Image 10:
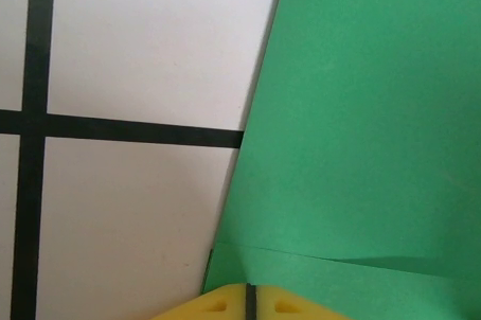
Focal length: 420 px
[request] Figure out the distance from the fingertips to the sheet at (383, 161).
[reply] 5.7cm
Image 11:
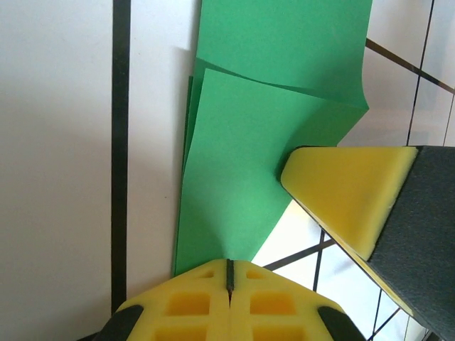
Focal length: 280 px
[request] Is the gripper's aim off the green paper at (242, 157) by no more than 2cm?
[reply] no
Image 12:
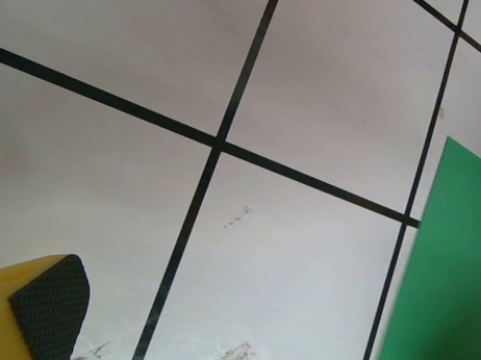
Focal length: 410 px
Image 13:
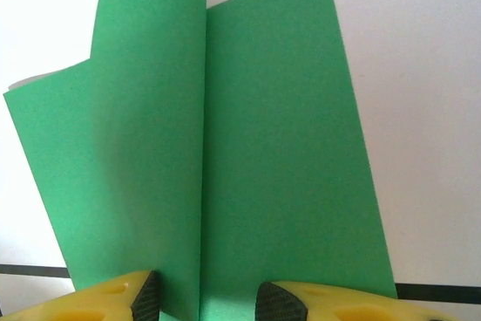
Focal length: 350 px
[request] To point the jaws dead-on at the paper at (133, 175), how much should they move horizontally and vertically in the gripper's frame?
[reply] left: 2.2cm and up: 3.0cm
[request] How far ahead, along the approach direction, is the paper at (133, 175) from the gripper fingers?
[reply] 0.7cm
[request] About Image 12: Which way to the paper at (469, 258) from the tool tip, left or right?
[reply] right
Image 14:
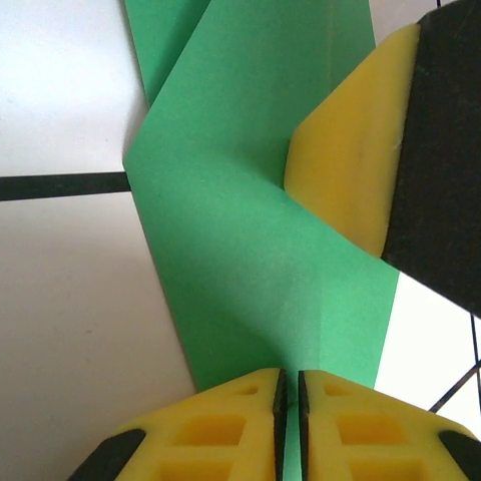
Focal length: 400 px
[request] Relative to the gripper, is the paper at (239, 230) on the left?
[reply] yes
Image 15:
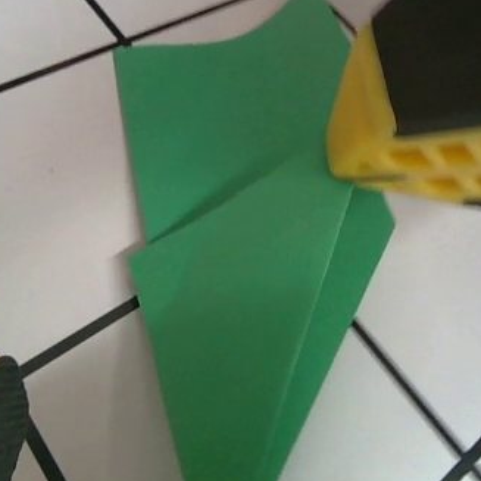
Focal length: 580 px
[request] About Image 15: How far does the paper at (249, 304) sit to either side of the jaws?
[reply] left: 0.5cm
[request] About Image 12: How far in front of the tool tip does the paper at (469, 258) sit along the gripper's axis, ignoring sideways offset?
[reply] 9.3cm
